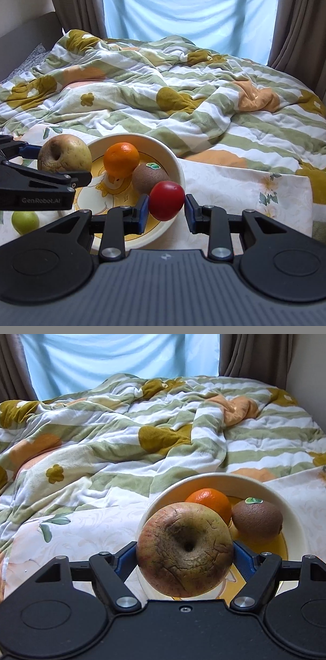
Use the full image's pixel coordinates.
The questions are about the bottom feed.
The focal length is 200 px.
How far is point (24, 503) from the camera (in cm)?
47.2
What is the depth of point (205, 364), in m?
1.129
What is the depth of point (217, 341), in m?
0.999
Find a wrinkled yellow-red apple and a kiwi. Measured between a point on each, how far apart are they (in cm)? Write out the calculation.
Wrinkled yellow-red apple: pixel (185, 551), depth ≈ 11.5 cm
Kiwi: pixel (257, 521), depth ≈ 20.5 cm
Offset in the image plane ≈ 7.8 cm
Depth offset = 20.5 − 11.5 = 9.0 cm
Total distance = √(offset in the image plane² + depth offset²) = √(7.8² + 9.0²) = 11.9 cm
